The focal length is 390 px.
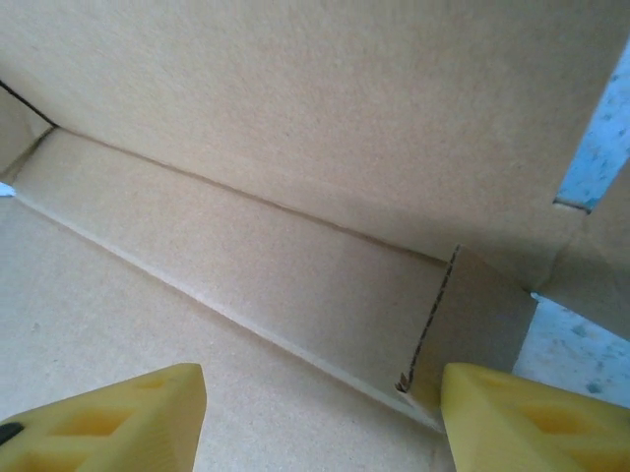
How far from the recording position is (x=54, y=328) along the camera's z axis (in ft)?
0.63

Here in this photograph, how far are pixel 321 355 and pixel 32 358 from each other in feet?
0.50

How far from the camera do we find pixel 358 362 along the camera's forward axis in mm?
140

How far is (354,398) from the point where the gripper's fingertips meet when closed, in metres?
0.05

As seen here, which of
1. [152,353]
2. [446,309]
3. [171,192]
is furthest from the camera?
[171,192]

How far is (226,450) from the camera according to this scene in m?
0.15

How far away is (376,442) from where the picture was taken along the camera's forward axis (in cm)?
13.1

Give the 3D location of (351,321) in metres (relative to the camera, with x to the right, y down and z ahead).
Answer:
(0.013, 0.030, 0.144)

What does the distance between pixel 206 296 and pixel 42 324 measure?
3.87 inches

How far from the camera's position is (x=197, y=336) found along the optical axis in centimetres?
16.5

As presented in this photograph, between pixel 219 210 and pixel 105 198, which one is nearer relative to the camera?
pixel 219 210

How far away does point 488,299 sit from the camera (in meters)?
0.10

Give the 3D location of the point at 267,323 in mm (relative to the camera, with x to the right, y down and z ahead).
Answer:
(-20, 34, 156)

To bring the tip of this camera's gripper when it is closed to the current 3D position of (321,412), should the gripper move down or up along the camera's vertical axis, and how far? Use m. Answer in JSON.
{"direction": "down", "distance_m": 0.028}

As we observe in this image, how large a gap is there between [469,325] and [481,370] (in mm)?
17

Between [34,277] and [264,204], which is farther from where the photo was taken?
[34,277]

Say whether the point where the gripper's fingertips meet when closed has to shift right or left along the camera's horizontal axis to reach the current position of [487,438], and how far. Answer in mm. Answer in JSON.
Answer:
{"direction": "right", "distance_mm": 30}

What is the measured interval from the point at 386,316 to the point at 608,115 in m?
0.11

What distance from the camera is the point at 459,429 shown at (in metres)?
0.08

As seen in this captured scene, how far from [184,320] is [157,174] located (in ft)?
0.26

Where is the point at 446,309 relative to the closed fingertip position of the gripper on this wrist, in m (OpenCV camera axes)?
(0.030, -0.018, 0.001)

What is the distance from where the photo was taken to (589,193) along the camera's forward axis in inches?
5.20

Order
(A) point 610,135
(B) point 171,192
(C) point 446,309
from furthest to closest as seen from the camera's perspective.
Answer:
(B) point 171,192
(A) point 610,135
(C) point 446,309

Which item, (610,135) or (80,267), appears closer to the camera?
(610,135)

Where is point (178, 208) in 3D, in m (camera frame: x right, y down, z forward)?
(-0.067, -0.015, 0.187)

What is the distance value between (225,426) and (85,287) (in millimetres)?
105

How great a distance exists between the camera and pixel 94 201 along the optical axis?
20.8 centimetres
